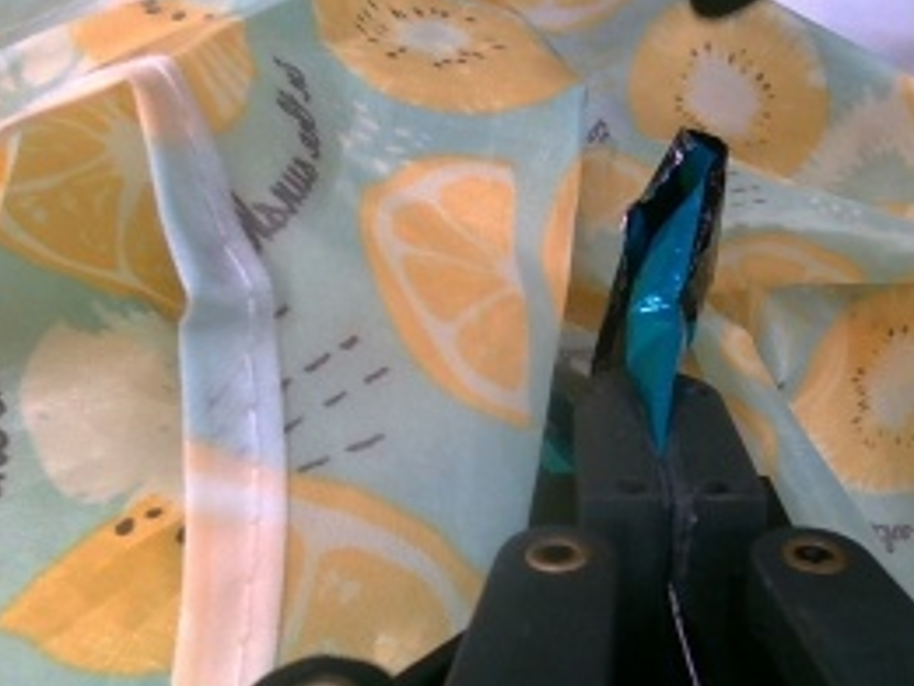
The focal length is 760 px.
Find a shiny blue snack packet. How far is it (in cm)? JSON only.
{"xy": [667, 264], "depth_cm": 10.9}
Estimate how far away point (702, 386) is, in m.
0.111
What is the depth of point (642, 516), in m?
0.081
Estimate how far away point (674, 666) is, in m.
0.081
